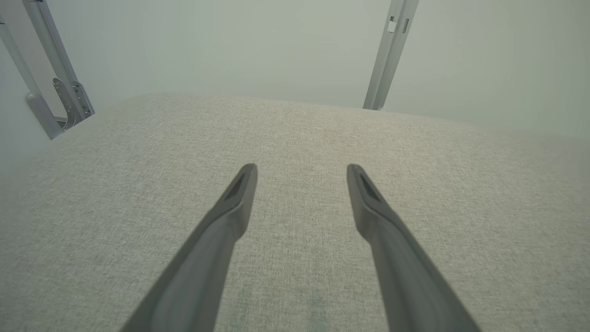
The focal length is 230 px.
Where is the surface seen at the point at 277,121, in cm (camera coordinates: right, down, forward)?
(-2.7, -5.8, 33.1)

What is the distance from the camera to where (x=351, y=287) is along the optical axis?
158mm

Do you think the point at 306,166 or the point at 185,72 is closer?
the point at 306,166

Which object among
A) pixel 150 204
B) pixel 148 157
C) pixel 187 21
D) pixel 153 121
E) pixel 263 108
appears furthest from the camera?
pixel 187 21

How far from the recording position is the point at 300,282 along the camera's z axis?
6.23 inches

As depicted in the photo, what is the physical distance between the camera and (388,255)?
7.0 cm

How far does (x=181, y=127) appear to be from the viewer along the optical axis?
0.976ft

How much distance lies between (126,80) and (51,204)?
637 mm

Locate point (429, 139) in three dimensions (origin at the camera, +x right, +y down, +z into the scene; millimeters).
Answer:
(192, -31, 325)

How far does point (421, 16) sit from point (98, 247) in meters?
0.740

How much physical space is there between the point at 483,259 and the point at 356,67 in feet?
1.908

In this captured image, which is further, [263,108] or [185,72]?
[185,72]

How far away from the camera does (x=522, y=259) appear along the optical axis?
0.182m

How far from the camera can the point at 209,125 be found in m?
0.305

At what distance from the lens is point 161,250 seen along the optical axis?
0.166 metres

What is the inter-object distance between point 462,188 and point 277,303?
0.737 ft

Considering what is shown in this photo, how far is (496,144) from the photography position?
0.337 metres

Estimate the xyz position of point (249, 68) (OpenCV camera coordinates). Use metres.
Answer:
(-0.135, -0.263, 0.641)

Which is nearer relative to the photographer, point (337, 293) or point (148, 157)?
point (337, 293)

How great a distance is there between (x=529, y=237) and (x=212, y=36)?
0.700m

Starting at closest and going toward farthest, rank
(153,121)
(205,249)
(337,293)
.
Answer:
(205,249) < (337,293) < (153,121)

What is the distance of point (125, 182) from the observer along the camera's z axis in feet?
0.697

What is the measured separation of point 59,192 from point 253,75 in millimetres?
545
